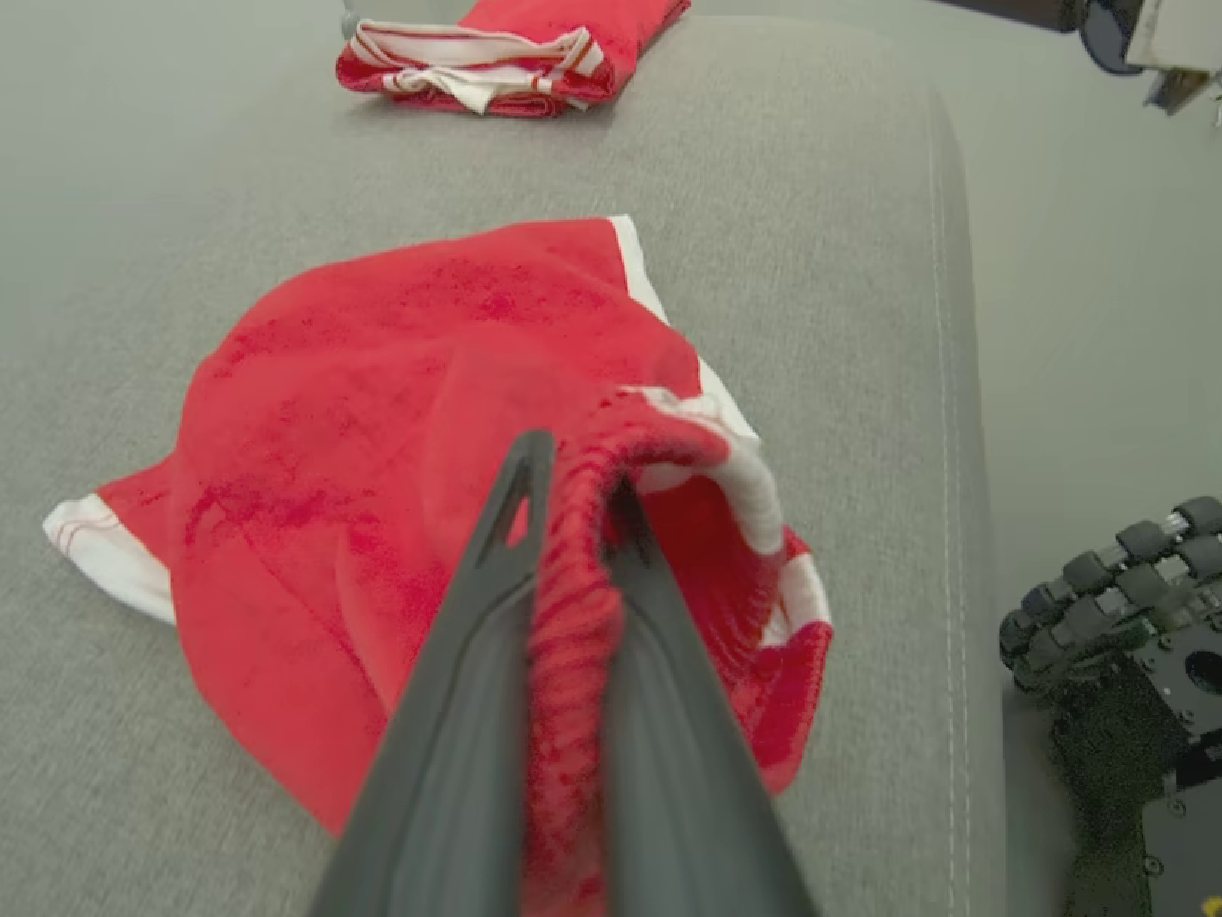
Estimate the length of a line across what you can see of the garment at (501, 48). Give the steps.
Physical size: about 19.0 cm
Endpoints: (344, 48), (645, 48)
Size in the image = 645 - 344 = 301 px
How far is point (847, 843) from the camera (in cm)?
17.8
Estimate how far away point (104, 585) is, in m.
0.229
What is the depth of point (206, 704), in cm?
20.8
